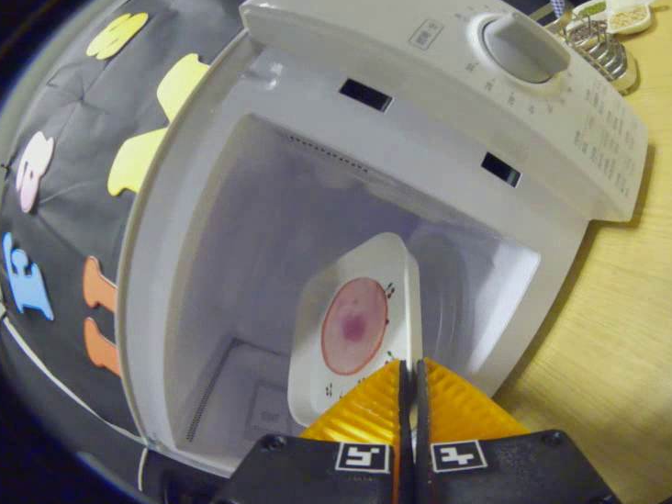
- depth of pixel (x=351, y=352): 18.7 centimeters
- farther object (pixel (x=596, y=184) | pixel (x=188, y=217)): pixel (x=188, y=217)
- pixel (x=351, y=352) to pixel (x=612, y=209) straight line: 19.4 centimeters
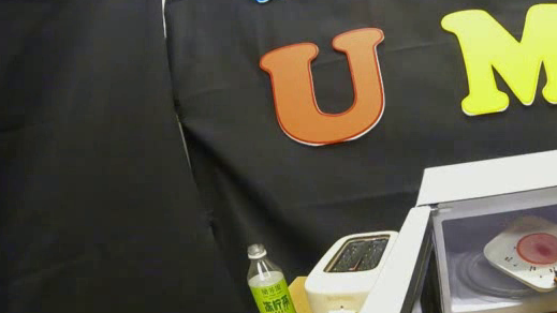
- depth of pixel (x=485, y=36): 63.6 centimeters
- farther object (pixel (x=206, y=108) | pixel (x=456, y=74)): pixel (x=206, y=108)
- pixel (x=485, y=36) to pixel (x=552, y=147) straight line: 33.1 centimeters
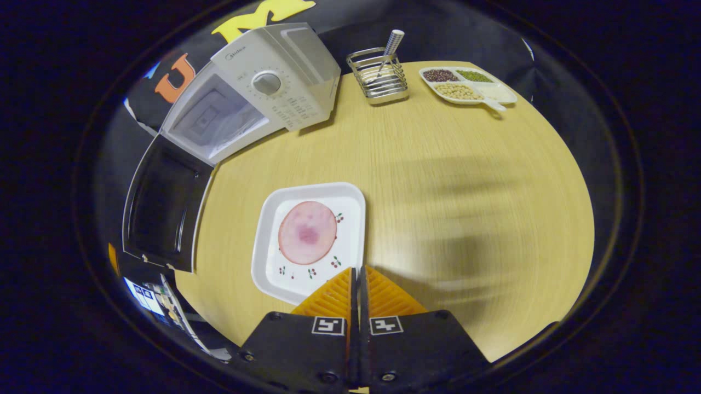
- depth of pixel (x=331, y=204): 19.2 centimeters
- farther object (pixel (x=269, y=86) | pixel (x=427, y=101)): pixel (x=427, y=101)
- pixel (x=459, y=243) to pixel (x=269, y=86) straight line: 30.5 centimeters
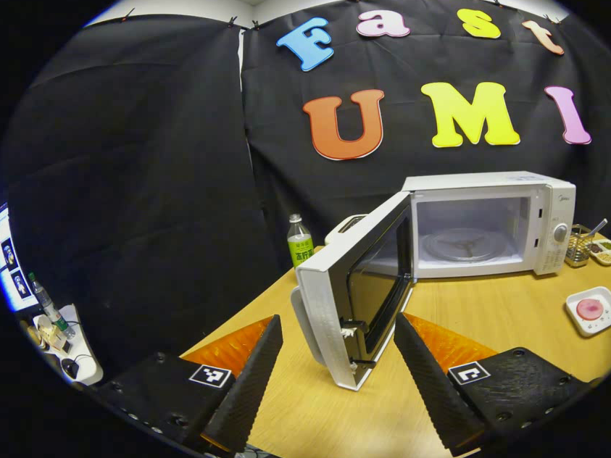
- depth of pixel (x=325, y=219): 83.8 centimeters
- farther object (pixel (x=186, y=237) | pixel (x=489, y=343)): pixel (x=186, y=237)
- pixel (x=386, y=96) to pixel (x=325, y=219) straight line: 55.8 centimeters
